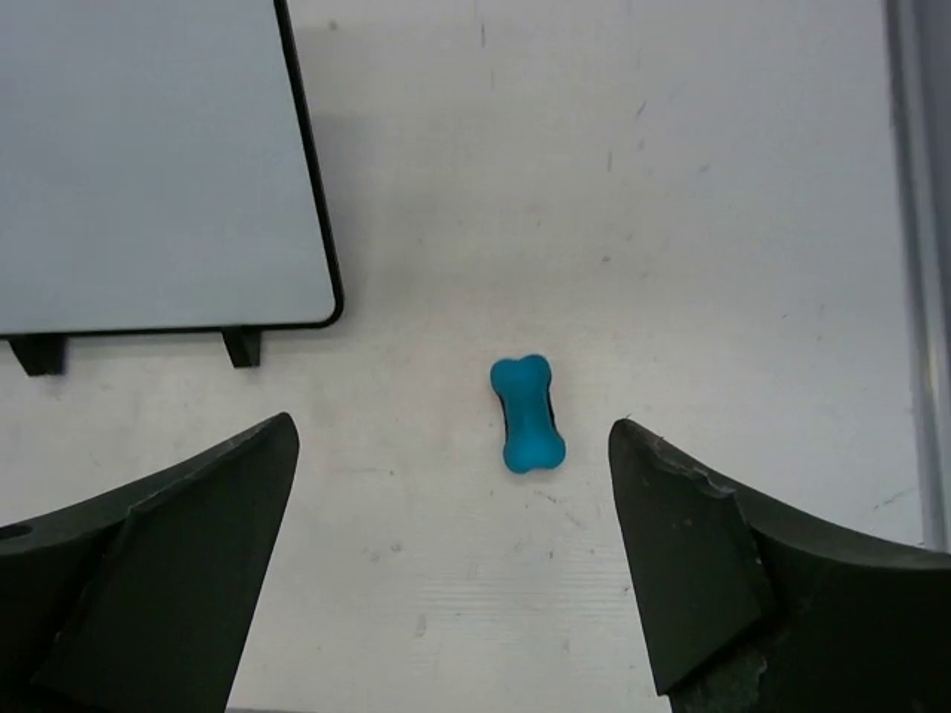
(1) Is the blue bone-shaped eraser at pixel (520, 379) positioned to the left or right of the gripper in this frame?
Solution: Hmm, right.
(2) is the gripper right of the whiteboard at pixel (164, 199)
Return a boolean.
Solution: True
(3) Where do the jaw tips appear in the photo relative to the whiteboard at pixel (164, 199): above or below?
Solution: In the photo, the jaw tips are below the whiteboard at pixel (164, 199).
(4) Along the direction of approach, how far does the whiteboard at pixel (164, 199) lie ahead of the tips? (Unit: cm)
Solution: 20.5 cm.
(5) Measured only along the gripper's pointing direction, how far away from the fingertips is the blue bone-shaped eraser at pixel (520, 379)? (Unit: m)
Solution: Approx. 0.140 m.
